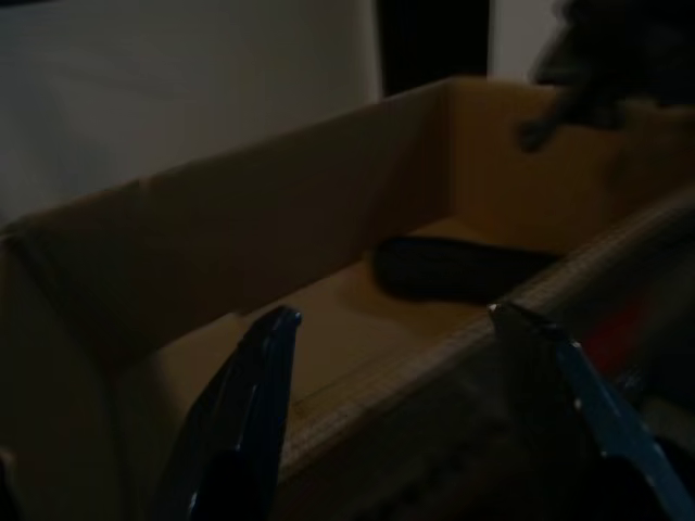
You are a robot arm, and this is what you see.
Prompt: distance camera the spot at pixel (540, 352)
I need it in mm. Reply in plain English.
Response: 84 millimetres, roughly.

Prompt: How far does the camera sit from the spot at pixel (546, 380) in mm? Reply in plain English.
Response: That's 81 millimetres.

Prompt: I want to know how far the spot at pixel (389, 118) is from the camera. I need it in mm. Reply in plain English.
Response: 436 millimetres.

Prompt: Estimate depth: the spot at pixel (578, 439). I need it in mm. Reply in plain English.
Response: I'd estimate 68 millimetres.

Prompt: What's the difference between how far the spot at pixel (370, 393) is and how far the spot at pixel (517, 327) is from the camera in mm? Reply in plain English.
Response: Estimated 43 millimetres.

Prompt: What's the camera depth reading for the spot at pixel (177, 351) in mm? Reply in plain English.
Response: 397 millimetres.

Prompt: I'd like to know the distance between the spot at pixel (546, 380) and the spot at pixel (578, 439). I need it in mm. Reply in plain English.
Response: 14 millimetres

